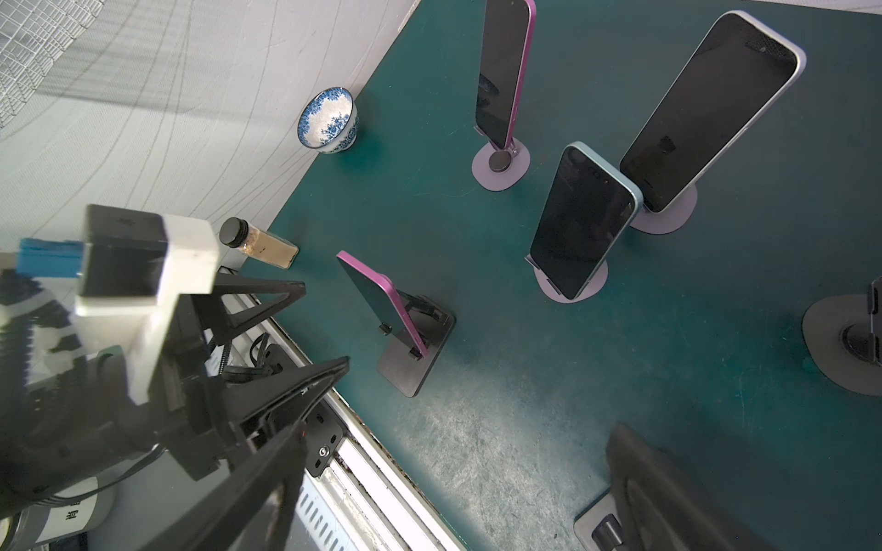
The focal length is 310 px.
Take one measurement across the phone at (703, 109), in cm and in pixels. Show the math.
Real size ~ 7.1 cm
Opposite edges: (674, 80), (735, 140)
Apparent size = sqrt((735 - 674)**2 + (140 - 80)**2) = 86 px
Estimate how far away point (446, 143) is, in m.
0.52
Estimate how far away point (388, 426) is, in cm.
40.6
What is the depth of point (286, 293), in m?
0.28
